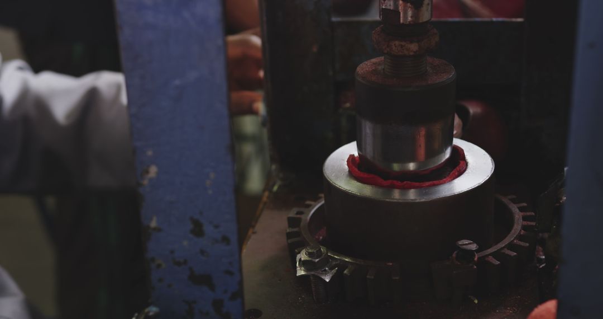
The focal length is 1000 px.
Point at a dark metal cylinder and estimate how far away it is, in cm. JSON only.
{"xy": [405, 112], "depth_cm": 83.7}
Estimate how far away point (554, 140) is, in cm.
104.5
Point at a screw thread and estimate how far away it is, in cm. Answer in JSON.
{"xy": [405, 65], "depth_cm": 83.9}
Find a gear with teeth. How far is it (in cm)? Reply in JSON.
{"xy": [407, 273], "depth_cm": 86.7}
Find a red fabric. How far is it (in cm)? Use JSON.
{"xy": [401, 175], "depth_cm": 87.4}
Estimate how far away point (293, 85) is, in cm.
107.4
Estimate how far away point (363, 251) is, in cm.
87.5
